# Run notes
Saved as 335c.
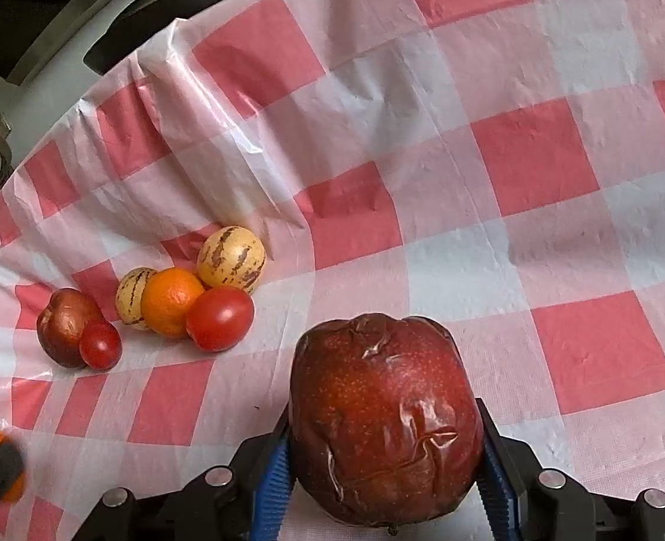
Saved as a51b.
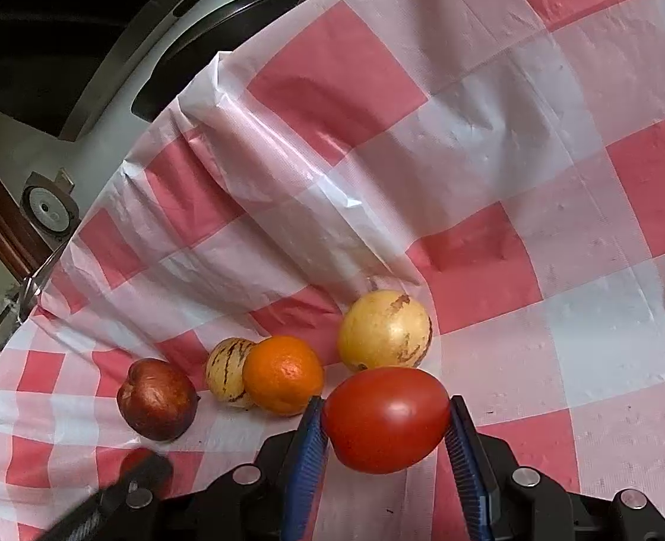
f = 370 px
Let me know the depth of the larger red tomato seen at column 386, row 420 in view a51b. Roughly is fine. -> 9 centimeters
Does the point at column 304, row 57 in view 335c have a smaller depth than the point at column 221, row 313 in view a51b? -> yep
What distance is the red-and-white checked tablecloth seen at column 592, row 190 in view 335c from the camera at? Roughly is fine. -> 15 centimeters
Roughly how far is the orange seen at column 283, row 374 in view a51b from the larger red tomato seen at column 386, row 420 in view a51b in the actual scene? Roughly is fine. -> 9 centimeters
